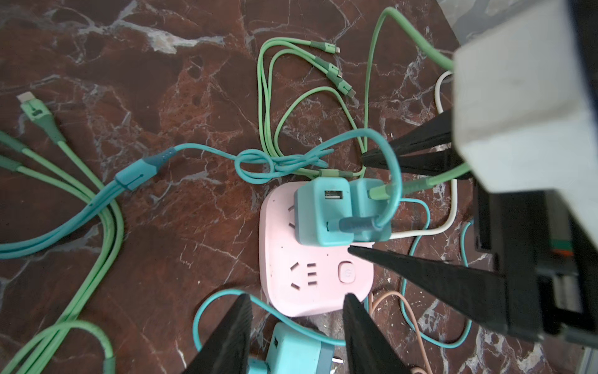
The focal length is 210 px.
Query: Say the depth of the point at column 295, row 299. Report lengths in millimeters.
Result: 156 mm
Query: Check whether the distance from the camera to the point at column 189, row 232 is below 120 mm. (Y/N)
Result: N
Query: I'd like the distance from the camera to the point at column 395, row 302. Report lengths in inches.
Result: 8.8 in
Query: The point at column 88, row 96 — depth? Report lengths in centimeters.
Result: 15.9 cm
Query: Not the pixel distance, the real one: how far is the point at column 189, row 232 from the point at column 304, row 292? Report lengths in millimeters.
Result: 101 mm
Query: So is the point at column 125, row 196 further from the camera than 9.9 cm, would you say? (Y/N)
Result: Y
